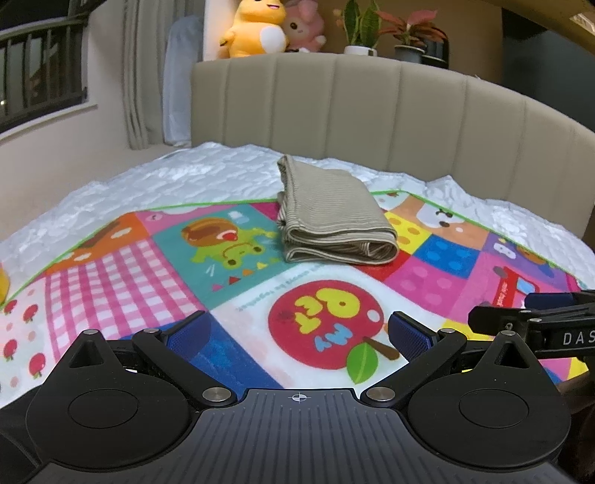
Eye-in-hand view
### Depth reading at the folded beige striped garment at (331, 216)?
Roughly 311 mm

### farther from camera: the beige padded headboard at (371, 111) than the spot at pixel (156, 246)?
Yes

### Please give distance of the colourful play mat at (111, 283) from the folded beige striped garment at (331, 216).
Roughly 292 mm

